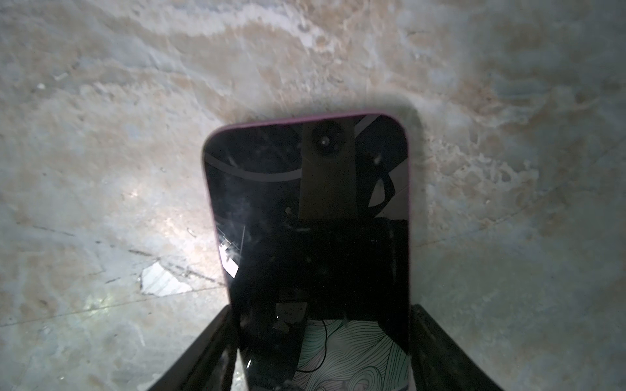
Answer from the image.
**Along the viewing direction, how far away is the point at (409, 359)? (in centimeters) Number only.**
9.1

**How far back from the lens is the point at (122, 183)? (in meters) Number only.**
0.085

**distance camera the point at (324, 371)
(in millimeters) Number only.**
92

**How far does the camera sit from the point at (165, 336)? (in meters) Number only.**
0.099

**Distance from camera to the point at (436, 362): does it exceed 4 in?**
No.

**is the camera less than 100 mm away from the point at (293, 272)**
Yes.

